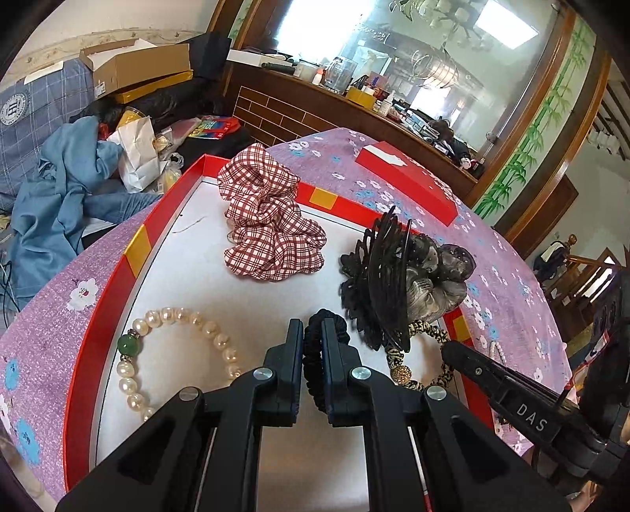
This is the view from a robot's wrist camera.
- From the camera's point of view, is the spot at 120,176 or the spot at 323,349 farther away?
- The spot at 120,176
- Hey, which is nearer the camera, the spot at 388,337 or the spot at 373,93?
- The spot at 388,337
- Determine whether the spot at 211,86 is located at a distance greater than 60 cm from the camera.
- Yes
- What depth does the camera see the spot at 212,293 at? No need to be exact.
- 14 cm
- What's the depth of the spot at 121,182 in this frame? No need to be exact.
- 53 cm
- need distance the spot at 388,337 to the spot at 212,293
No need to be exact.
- 11 cm
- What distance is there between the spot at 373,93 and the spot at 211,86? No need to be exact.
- 72 cm
